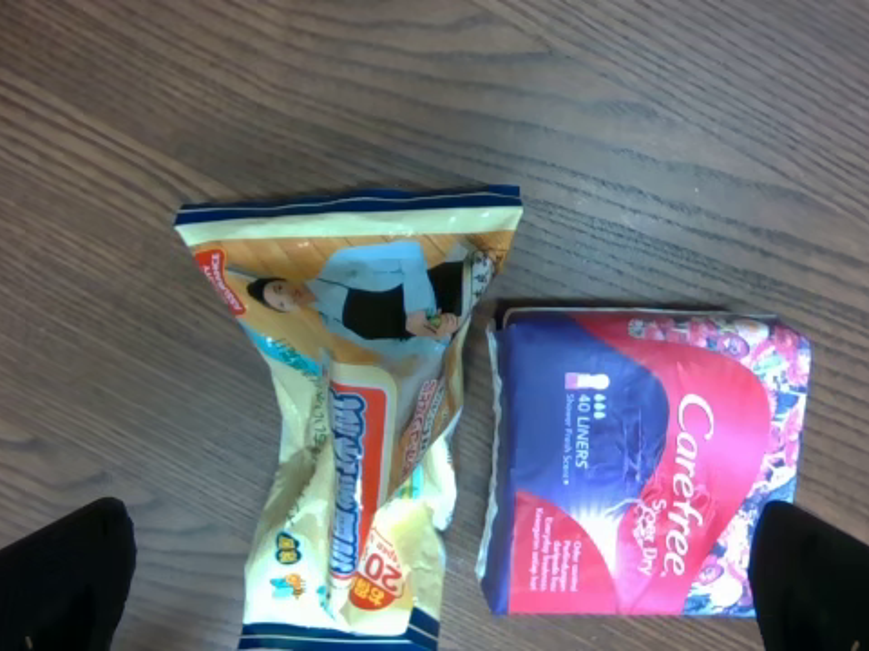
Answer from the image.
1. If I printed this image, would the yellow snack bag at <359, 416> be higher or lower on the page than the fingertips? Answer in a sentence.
In the image, the yellow snack bag at <359, 416> appears higher than the fingertips.
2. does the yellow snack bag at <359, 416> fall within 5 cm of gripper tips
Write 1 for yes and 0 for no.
0
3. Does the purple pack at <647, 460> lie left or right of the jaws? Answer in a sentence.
The lateral correction needed for the purple pack at <647, 460> is to the right.
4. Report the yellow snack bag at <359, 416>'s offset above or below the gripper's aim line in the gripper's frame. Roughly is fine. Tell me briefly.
The gripper should go 5 cm down.
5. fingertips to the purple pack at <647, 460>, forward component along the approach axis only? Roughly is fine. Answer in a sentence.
Moving straight along its axis, the tool tip reaches the level of the purple pack at <647, 460> after 11 cm.
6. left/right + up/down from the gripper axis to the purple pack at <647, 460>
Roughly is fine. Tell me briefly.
It's 9 cm right and 8 cm down.
